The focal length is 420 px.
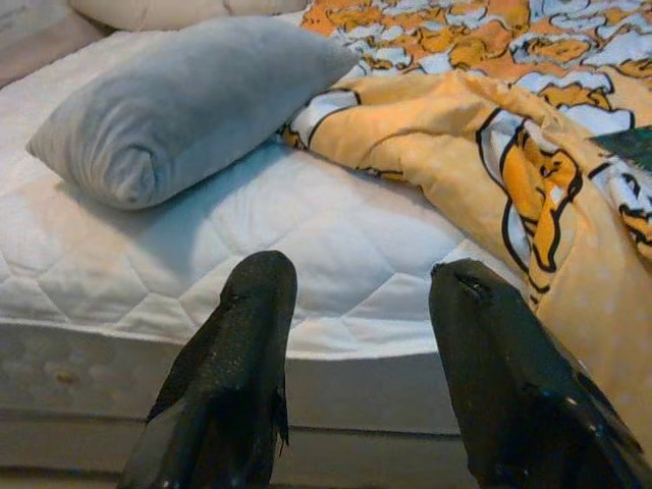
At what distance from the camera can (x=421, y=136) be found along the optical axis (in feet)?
1.460

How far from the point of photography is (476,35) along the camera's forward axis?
80.9 centimetres

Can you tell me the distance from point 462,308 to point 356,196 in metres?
0.409

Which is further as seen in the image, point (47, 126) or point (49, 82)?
point (49, 82)

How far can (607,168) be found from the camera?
1.291ft

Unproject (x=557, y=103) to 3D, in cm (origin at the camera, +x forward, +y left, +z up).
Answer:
(56.1, -31.5, 19.5)

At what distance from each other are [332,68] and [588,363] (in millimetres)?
462

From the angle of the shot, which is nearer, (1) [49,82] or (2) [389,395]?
(2) [389,395]

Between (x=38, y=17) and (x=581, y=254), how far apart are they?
4.574 ft

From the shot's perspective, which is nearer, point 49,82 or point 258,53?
point 258,53

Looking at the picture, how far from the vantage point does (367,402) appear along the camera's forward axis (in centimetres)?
53.7

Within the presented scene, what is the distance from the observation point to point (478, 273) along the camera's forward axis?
3.43 inches

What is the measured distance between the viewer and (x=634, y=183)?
1.248 feet

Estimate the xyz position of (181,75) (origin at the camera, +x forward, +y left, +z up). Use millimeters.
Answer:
(451, 155, 186)

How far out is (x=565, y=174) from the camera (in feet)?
1.331

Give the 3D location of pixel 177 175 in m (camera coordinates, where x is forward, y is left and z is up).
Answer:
(0.458, 0.162, 0.078)

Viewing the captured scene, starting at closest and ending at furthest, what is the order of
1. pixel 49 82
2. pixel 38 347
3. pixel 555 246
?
pixel 555 246, pixel 38 347, pixel 49 82

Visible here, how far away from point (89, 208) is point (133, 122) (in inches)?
6.81

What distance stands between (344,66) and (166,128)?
27.9 centimetres

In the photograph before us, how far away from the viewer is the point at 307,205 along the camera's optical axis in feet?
1.606

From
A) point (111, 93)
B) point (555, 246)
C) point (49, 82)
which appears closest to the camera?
point (555, 246)

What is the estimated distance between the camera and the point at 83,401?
24.59 inches
